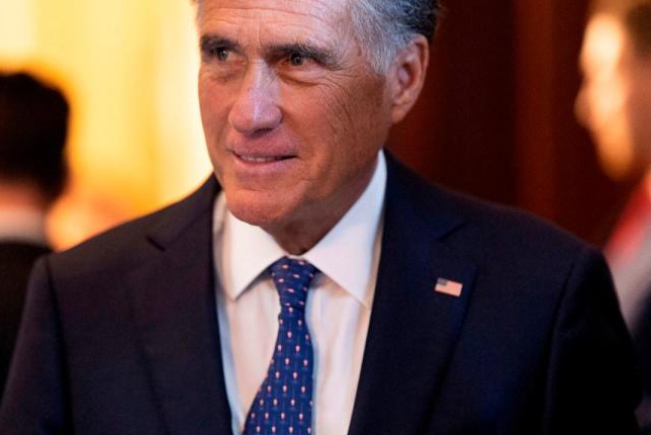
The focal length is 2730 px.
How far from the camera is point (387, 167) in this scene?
14.8ft

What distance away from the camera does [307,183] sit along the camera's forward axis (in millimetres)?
4008

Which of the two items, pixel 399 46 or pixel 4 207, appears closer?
pixel 399 46

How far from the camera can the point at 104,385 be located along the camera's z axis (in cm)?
412

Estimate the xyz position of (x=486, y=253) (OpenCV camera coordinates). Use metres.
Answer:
(0.25, 0.06, 4.31)

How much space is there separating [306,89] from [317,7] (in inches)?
4.8

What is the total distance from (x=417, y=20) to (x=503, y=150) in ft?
15.9

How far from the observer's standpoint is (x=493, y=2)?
9033 mm

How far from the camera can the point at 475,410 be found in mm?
4021

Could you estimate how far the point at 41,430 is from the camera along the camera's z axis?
4.08 meters

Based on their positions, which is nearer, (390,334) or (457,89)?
(390,334)

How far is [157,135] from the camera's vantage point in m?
9.02

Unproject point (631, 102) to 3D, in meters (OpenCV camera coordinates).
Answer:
(0.81, -0.30, 7.20)

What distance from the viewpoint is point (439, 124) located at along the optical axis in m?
9.10

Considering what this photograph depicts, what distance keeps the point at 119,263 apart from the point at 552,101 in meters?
4.60

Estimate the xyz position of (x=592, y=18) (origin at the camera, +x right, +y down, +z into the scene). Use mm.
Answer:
(805, -598, 8216)

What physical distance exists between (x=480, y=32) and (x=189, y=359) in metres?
5.08

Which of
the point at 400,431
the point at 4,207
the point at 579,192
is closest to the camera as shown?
the point at 400,431

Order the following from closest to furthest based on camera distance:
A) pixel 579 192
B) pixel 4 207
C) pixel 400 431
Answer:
pixel 400 431 → pixel 4 207 → pixel 579 192

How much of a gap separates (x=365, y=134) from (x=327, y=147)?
144mm

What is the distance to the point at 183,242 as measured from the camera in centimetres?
434

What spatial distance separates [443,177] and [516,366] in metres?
5.01

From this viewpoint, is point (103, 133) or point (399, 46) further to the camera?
point (103, 133)
